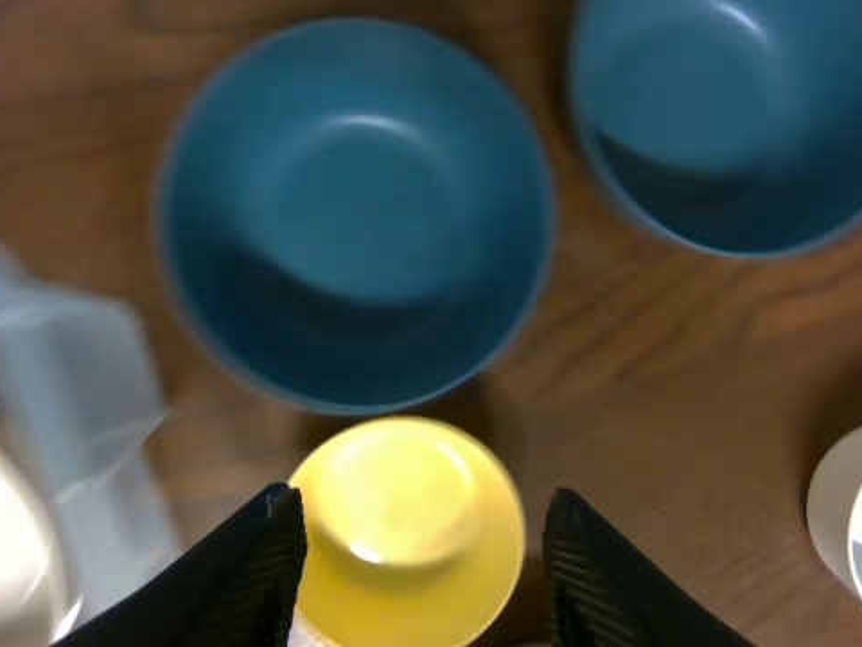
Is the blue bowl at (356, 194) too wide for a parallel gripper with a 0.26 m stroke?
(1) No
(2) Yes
1
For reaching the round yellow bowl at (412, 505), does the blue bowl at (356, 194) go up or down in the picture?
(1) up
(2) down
2
